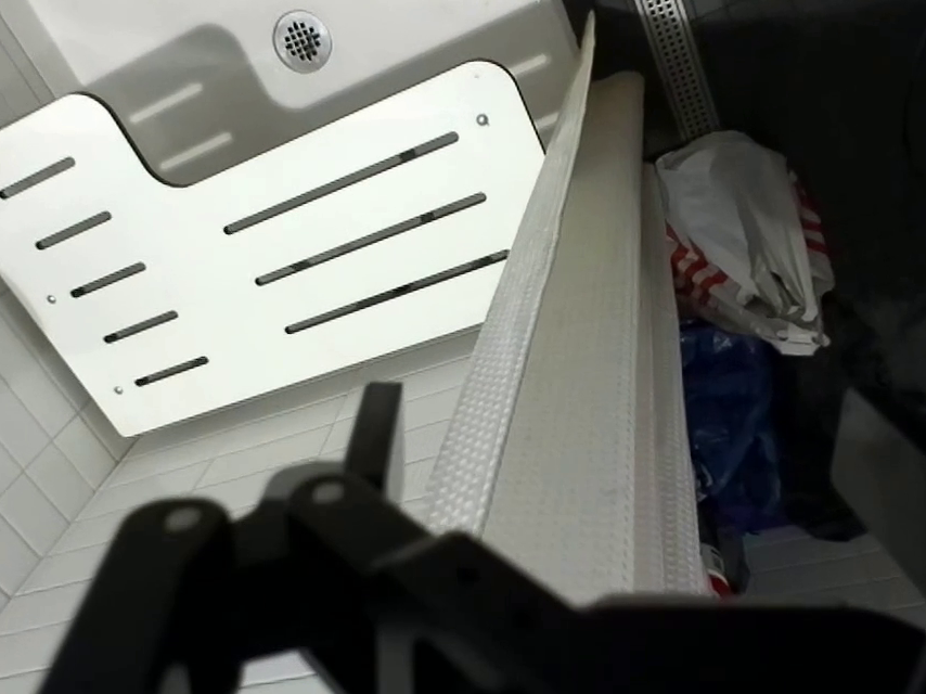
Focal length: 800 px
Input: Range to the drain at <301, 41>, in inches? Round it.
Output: Around 61 inches.
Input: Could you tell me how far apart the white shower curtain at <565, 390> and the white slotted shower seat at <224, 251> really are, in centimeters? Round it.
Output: Around 81 centimeters.
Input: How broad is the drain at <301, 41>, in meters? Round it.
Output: Around 0.11 meters.
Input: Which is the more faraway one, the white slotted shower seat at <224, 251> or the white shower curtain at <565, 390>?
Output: The white slotted shower seat.
